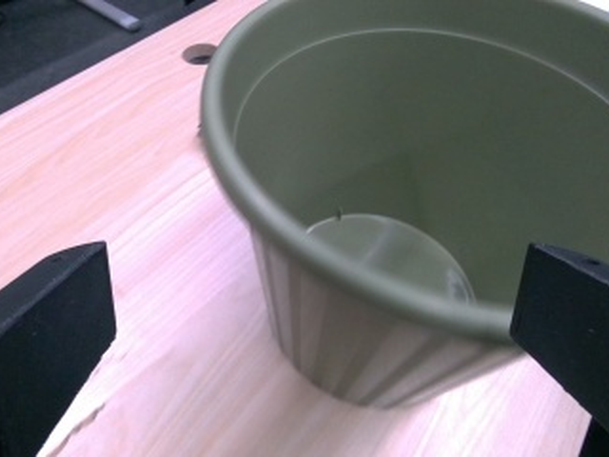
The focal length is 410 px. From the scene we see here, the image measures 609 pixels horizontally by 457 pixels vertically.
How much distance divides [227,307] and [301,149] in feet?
0.442

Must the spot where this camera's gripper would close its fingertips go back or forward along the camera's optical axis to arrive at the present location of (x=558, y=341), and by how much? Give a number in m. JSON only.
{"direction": "back", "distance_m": 0.034}

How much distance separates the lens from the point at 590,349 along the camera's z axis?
2.91 inches

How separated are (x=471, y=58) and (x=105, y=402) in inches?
12.89

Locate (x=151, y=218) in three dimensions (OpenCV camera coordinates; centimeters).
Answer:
(-13.9, -0.9, 36.7)

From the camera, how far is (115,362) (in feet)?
0.948

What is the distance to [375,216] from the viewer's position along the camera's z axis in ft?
1.130

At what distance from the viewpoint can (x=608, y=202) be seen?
215 millimetres

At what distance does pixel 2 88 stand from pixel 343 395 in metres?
1.807

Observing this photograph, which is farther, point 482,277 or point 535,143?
point 482,277

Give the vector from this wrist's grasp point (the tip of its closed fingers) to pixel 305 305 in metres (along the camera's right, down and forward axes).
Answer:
(-0.001, 0.025, 0.061)

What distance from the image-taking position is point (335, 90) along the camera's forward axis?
10.78 inches

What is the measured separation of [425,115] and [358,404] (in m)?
0.201

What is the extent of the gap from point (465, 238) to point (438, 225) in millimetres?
23

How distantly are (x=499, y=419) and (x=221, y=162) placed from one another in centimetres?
26.5

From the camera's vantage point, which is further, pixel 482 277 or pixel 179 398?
pixel 482 277

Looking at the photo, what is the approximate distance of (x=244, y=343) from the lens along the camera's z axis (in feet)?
1.000

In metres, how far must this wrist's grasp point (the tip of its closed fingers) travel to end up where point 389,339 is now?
0.062

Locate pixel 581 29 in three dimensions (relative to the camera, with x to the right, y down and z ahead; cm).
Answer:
(14.4, -10.4, 22.4)

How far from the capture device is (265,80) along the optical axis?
225mm

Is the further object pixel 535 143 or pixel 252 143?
pixel 535 143

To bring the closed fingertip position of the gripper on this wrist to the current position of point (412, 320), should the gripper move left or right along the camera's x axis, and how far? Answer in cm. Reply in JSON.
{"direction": "right", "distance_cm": 3.0}

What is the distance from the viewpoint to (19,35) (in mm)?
1694

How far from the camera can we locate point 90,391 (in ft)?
0.907

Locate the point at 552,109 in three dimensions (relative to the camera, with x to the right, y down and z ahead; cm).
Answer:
(14.2, -6.8, 24.5)

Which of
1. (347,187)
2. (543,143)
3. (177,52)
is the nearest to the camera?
(543,143)

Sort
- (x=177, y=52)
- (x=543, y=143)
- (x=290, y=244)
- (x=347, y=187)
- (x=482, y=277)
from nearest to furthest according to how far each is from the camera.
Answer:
1. (x=290, y=244)
2. (x=543, y=143)
3. (x=482, y=277)
4. (x=347, y=187)
5. (x=177, y=52)
